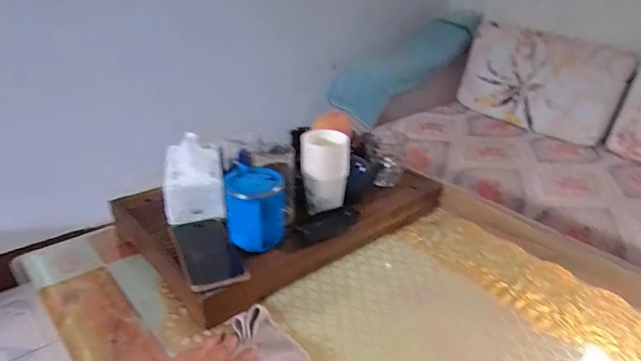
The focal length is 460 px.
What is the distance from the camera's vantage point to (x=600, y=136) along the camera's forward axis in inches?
58.83

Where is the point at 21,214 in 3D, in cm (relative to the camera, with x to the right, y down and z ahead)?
(-75.5, 8.7, 119.4)

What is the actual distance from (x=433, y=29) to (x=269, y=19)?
2.498 ft

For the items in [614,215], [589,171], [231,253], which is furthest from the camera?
[589,171]

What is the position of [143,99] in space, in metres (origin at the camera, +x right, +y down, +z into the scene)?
(-0.393, -0.180, 1.047)

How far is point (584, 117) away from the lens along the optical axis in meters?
1.51

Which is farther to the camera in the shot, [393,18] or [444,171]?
[393,18]

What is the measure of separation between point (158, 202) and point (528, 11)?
152.1 cm

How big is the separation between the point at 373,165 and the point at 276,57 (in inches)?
24.28

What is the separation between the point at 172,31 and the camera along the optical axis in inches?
32.96

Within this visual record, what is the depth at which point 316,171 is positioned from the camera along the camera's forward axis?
735 mm

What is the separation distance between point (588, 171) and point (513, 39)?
56.6 centimetres

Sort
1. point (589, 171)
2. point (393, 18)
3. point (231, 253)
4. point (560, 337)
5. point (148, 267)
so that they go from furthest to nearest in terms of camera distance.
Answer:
point (393, 18)
point (589, 171)
point (231, 253)
point (148, 267)
point (560, 337)

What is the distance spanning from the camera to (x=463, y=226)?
0.89 m

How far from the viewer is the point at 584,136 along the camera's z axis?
152.4 cm

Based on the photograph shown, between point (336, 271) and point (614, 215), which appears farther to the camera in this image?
point (614, 215)

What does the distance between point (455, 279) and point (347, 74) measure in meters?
1.02

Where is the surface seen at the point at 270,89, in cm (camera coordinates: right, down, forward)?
(-15.6, -28.6, 146.0)

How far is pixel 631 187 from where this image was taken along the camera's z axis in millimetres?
1265

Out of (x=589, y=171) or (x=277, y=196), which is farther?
(x=589, y=171)

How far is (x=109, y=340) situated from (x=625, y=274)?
33.11 inches

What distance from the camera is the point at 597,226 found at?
3.561ft

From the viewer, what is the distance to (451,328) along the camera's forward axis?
642mm
